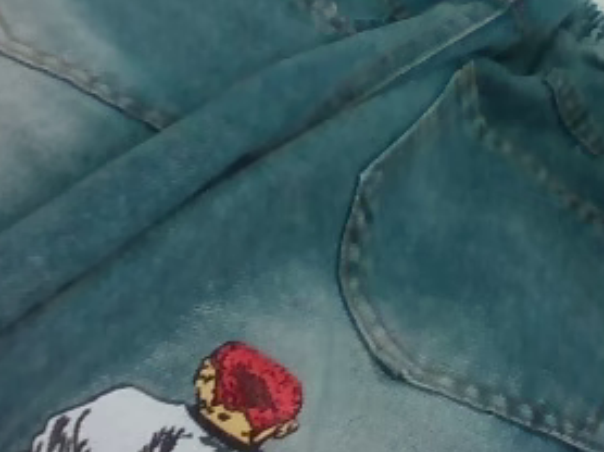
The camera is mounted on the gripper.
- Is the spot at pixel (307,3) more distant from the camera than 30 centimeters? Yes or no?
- yes
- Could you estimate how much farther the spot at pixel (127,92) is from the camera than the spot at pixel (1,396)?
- roughly 11.8 centimeters
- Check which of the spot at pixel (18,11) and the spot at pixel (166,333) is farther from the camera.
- the spot at pixel (18,11)
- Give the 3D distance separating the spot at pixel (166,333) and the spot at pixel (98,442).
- roughly 3.1 centimeters
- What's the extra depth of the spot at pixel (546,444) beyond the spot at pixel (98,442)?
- roughly 6.4 centimeters
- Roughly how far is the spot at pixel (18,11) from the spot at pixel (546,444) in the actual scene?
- roughly 18.1 centimeters
